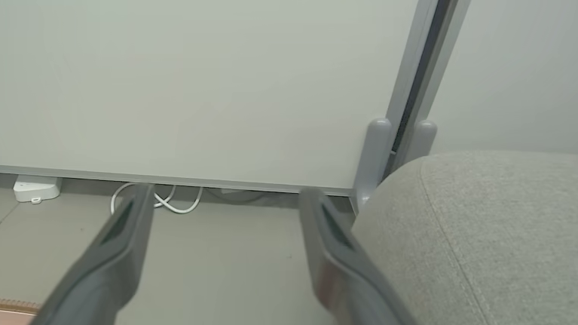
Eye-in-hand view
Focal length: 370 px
Which of the point at (552, 267) and the point at (283, 134) is at the greater distance from the camera? The point at (283, 134)
Which of the point at (448, 158) and the point at (159, 87) is at the greater distance from the camera? The point at (159, 87)
Which of the point at (31, 267) and the point at (369, 227) is at the greater distance from the camera? The point at (31, 267)
For this image, is the point at (372, 25) less than 910 millimeters away from the camera? Reply YES or NO. YES
